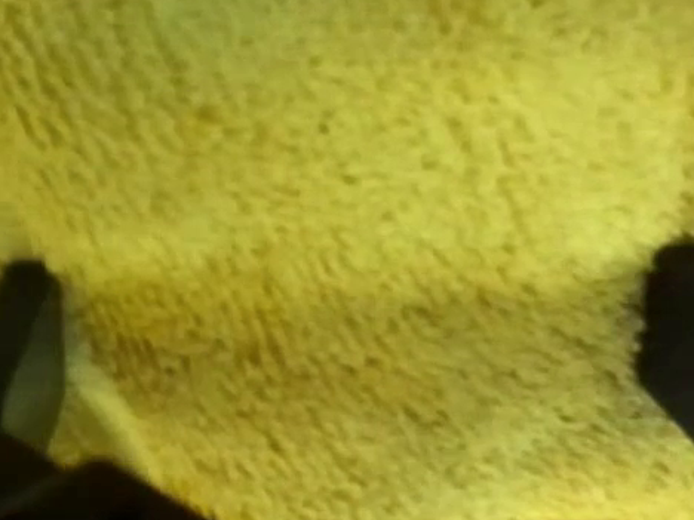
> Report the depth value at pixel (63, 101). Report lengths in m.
0.136 m
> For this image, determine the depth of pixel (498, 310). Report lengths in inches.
6.5 in
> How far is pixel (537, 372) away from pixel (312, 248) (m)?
0.041 m
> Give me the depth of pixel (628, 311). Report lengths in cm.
16.8 cm
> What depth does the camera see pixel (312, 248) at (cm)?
15.3 cm
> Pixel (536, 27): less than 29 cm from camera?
yes
